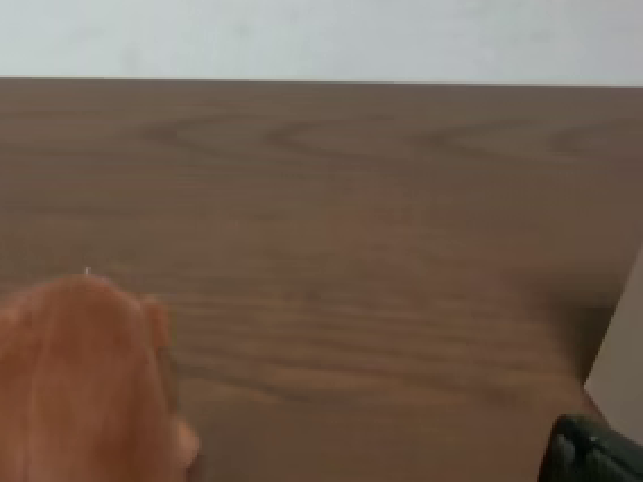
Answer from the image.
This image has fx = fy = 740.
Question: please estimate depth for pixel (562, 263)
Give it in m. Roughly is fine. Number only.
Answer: 0.44

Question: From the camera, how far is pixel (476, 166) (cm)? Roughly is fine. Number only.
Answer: 52

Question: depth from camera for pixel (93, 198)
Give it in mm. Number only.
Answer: 444

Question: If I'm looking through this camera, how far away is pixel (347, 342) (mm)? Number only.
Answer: 368

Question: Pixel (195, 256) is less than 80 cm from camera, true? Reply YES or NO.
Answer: YES.

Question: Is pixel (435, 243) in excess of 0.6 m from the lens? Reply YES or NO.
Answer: NO.

